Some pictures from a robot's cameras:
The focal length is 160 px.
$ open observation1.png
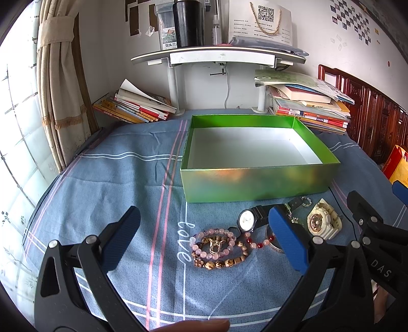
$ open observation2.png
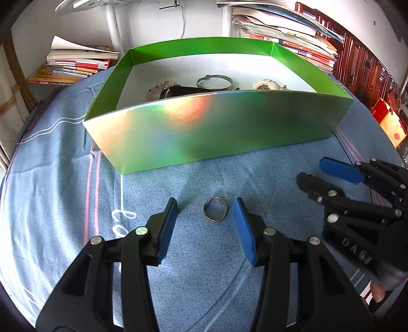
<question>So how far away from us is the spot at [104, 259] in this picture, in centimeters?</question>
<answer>roughly 5.4 cm</answer>
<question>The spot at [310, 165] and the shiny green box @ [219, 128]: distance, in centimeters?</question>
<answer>roughly 11.8 cm</answer>
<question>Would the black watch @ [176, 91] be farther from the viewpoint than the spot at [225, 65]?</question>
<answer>no</answer>
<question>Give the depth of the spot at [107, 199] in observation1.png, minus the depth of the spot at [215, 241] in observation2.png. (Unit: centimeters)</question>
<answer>15.1 cm</answer>
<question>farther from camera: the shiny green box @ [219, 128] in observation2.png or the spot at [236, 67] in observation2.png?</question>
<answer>the spot at [236, 67] in observation2.png</answer>
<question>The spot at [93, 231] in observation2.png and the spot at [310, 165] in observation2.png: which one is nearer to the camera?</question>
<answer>the spot at [93, 231] in observation2.png</answer>
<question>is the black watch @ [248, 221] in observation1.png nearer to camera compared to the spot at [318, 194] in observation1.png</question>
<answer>yes</answer>
